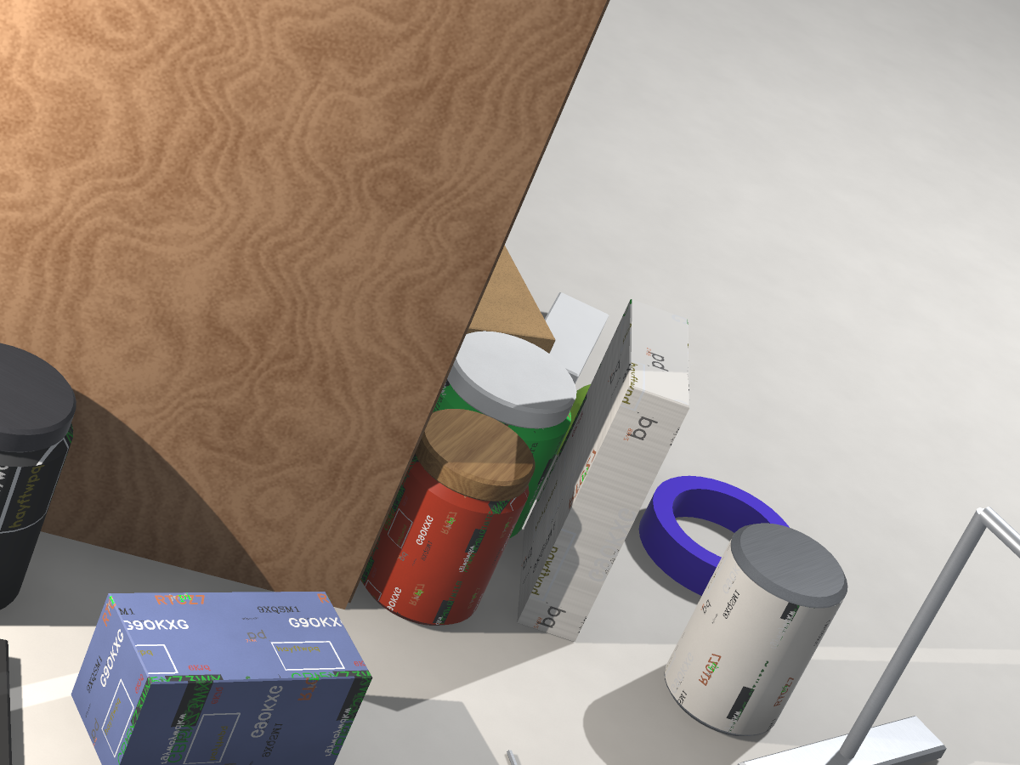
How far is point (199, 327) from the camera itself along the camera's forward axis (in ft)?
4.72

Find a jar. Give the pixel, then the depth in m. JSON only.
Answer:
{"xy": [450, 518], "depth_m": 1.520}

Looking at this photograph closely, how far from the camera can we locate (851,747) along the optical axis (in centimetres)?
158.7

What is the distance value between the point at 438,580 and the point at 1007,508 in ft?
1.86

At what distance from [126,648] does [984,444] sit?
0.86 meters

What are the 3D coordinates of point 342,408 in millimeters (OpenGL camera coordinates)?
(-92, -14, -1474)

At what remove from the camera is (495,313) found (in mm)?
1769

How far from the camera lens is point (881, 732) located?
5.338 ft

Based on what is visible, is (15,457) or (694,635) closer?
(15,457)

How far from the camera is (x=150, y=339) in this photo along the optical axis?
1442mm

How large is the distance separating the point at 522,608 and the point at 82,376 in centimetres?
31.3

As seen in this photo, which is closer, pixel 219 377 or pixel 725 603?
pixel 219 377

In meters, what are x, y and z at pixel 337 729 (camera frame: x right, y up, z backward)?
(-0.091, -0.182, -1.405)

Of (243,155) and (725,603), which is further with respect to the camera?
(725,603)

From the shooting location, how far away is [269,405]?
1.47m

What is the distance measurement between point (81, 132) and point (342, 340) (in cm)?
18.4

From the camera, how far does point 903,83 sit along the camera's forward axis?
8.369 ft

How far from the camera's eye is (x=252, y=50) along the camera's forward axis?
1352 millimetres
